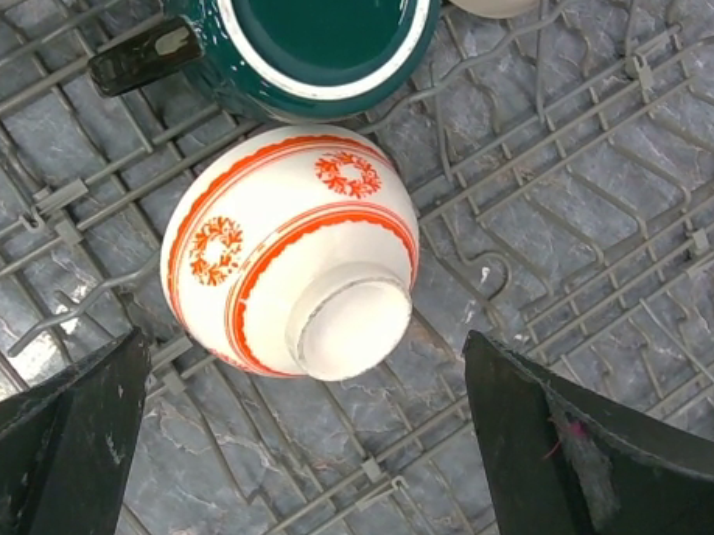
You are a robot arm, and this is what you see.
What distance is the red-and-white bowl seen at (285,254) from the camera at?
212 millimetres
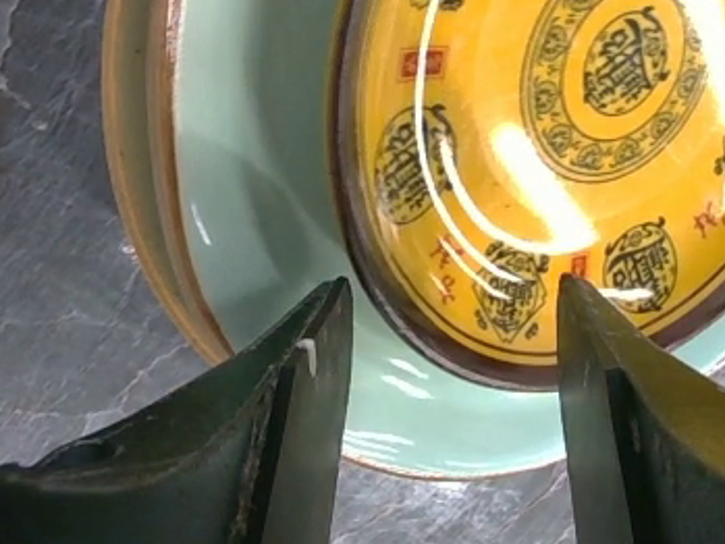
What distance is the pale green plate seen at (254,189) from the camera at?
136 millimetres
